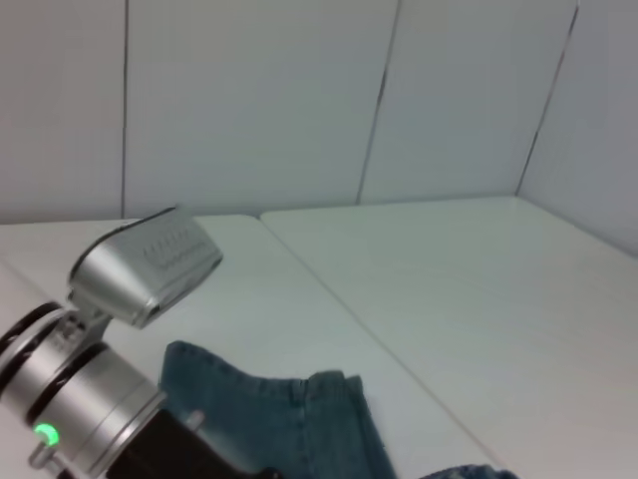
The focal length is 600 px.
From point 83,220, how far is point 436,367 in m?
0.501

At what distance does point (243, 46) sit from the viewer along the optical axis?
80.2cm

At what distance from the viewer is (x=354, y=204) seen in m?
1.022

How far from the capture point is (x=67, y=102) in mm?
736

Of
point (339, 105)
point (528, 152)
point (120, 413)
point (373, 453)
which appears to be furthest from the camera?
point (528, 152)

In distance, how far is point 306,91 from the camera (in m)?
0.877

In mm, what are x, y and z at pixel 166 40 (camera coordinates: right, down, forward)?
(-196, -249, 754)

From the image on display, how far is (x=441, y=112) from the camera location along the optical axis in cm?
101.2

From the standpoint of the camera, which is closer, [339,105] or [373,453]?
[373,453]

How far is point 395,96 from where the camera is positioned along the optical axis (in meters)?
0.953

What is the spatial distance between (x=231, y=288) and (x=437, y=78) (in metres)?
0.503

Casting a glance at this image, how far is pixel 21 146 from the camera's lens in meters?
0.737

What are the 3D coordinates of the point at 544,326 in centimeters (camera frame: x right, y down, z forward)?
(27.6, 10.8, 76.4)

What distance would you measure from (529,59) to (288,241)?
54.6cm

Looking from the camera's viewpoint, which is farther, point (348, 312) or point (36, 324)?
point (348, 312)

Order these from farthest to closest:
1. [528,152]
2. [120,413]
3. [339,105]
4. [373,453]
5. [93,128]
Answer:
[528,152] → [339,105] → [93,128] → [373,453] → [120,413]

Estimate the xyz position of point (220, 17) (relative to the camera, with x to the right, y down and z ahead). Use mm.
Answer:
(-132, -283, 771)

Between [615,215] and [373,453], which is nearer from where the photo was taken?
[373,453]

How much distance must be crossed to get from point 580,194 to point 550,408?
1.909 feet

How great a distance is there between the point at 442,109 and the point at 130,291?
0.786 meters

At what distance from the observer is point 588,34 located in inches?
40.26

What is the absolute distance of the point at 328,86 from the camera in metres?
0.889

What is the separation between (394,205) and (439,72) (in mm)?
234
